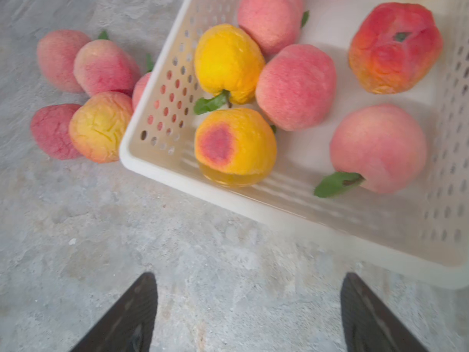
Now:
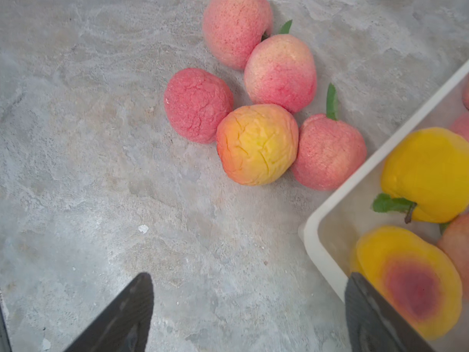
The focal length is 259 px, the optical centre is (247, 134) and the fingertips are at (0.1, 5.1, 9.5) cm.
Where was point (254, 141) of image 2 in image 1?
[85, 124]
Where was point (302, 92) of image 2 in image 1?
[116, 72]
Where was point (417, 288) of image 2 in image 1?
[218, 141]
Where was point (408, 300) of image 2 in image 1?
[216, 153]
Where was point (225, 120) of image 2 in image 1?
[69, 126]
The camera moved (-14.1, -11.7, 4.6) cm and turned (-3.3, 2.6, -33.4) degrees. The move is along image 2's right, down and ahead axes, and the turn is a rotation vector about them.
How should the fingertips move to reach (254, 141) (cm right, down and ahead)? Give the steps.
Same point in image 1: (85, 124)
Lens distortion: small
Without the rotation = (85, 124) rotated by (3.3, -2.6, 33.4) degrees = (105, 14)
Parallax in x = 105 − 254 = -149 px
Pixels from centre = 105 − 247 = -142 px
Depth = (focal length × move right − pixels from centre × move ahead) ÷ parallax = (259 × (-14.1) − (-142) × 4.6) ÷ (-149) = (-3651.9 − (-653.2)) ÷ (-149) = -2998.7 ÷ (-149) = 20.1 cm
Right of the camera = (x − centre x) × depth ÷ focal length = (254 − 247) × 20.1 ÷ 259 = 0.5 cm
Down from the camera = (y − centre y) × depth ÷ focal length = (141 − 134) × 20.1 ÷ 259 = 0.5 cm
Offset = (right, down, depth) − fingertips = (0.5, 0.5, 20.1) − (0.1, 5.1, 9.5) = (0.4, -4.6, 10.6) cm
Would the fingertips close on that exact spot? no
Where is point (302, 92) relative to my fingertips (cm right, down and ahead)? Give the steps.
Same point in image 1: (116, 72)
Lens distortion: small
Without the rotation = (116, 72) rotated by (3.3, -2.6, 33.4) degrees = (161, -13)
Parallax in x = 161 − 302 = -141 px
Pixels from centre = 161 − 247 = -86 px
Depth = (focal length × move right − pixels from centre × move ahead) ÷ parallax = (259 × (-14.1) − (-86) × 4.6) ÷ (-141) = (-3651.9 − (-395.6)) ÷ (-141) = -3256.3 ÷ (-141) = 23.1 cm
Right of the camera ≈ 4.9 cm
Down from the camera ≈ -3.5 cm
Offset = (right, down, depth) − fingertips = (4.9, -3.5, 23.1) − (0.1, 5.1, 9.5) = (4.8, -8.6, 13.6) cm
Would the fingertips close on that exact spot? no
